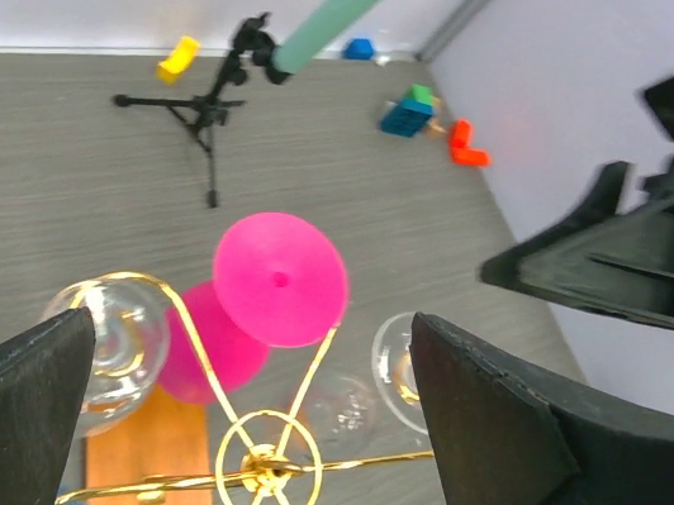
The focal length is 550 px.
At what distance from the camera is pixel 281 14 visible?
82.4 cm

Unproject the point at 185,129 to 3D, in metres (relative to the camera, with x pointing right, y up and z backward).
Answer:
(-0.207, 0.167, -0.722)

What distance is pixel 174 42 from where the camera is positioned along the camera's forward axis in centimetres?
76.8

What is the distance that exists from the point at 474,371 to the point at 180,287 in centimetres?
55.8

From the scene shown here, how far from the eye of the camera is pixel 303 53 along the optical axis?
0.547 meters

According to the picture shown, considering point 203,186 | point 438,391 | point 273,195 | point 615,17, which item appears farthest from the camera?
point 615,17

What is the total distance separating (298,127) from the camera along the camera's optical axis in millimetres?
829

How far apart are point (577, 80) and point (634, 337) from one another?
0.398 metres

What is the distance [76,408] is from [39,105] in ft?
2.047

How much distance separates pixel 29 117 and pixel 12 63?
0.271ft

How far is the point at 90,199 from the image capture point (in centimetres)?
61.1

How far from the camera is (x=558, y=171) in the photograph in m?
0.927

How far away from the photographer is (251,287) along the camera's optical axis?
0.916 feet

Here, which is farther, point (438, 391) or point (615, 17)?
point (615, 17)

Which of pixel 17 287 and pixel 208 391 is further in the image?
pixel 17 287

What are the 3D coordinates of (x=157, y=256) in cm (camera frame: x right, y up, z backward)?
(-21.3, -0.4, -62.7)

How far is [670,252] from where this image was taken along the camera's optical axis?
0.987 ft

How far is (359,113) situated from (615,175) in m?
0.579

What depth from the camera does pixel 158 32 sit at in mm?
742

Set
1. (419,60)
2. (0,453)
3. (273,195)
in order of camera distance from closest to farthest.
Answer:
(0,453), (273,195), (419,60)

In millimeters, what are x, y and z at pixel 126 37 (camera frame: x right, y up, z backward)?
(-292, 299, -722)

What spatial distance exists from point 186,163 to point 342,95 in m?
0.327
